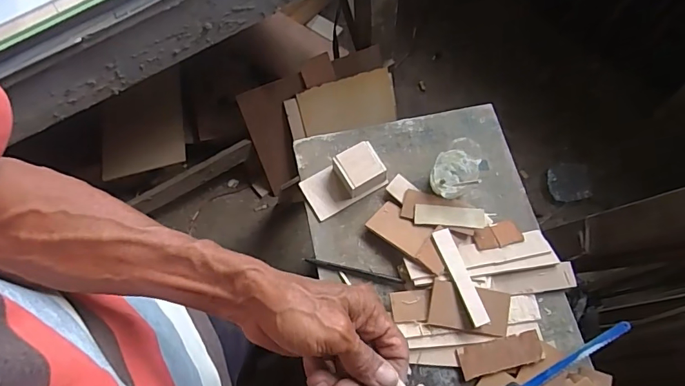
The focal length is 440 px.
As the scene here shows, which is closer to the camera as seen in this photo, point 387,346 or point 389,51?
point 387,346

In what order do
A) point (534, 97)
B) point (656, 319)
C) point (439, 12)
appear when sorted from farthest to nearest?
1. point (439, 12)
2. point (534, 97)
3. point (656, 319)

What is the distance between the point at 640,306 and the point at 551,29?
34.65 inches

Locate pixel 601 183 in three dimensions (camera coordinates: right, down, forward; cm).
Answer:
(74.0, -2.7, 126.0)

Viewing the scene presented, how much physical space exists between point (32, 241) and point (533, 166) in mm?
1320

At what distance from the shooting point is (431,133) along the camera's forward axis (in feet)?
2.427

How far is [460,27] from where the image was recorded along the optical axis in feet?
4.889

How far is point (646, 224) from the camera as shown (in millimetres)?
771

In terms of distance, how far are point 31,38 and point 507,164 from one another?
2.421 feet

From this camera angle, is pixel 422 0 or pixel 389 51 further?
pixel 422 0

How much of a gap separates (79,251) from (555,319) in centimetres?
60.1

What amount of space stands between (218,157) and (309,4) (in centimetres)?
67.6

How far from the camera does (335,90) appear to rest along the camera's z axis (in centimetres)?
115.6

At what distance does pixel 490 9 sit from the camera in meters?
1.484

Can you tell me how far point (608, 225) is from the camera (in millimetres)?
850

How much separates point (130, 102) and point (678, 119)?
1.446 m

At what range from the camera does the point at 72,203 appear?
0.997 feet

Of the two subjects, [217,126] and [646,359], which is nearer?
[646,359]

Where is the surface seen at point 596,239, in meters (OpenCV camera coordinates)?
(0.500, 0.092, 0.869)

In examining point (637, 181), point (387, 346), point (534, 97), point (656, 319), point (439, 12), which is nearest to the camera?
point (387, 346)

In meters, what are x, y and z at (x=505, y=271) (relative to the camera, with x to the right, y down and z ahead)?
(0.234, 0.113, 0.634)

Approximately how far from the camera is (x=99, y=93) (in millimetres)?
772

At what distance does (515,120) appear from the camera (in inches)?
54.95
